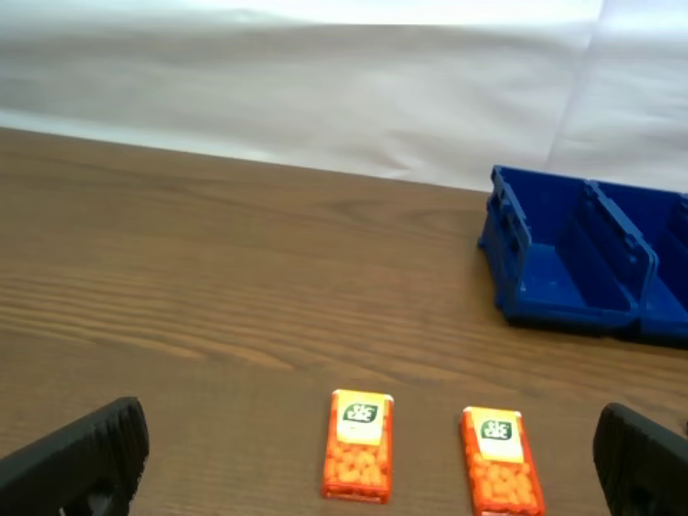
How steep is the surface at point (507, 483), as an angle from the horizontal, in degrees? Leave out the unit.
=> 2
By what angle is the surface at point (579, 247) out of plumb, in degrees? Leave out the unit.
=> 4
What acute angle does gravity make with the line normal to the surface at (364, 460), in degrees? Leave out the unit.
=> 4
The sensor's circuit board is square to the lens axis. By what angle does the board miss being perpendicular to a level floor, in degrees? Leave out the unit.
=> 33
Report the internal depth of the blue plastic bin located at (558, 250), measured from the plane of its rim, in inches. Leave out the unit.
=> 3.1
